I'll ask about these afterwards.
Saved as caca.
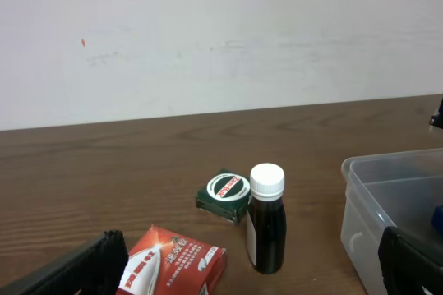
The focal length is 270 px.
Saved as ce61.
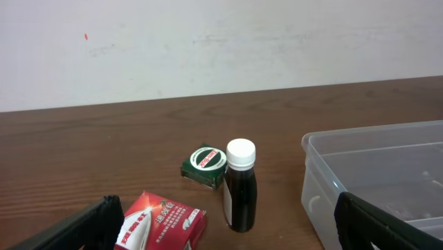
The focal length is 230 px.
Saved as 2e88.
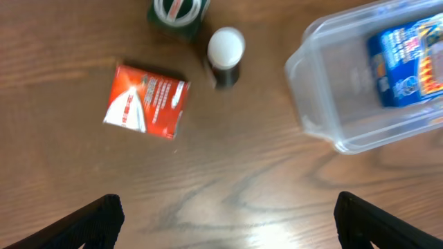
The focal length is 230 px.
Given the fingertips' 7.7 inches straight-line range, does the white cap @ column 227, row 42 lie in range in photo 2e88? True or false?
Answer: True.
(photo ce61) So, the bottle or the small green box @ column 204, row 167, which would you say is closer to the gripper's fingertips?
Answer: The bottle.
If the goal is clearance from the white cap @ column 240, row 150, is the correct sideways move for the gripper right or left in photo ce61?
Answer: Left.
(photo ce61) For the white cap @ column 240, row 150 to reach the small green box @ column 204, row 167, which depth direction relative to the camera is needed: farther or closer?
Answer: Farther.
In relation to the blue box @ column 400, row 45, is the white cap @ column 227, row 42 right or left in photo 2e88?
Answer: Left.
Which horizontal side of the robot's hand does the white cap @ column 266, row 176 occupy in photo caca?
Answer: Right.
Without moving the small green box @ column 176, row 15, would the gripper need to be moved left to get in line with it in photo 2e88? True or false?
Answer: True.
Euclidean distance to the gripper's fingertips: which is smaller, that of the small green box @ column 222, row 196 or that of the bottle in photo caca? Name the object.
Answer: The bottle.
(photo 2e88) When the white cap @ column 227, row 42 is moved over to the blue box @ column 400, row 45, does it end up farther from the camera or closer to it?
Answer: Farther.
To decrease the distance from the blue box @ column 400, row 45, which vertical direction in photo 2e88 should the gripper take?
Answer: Up.
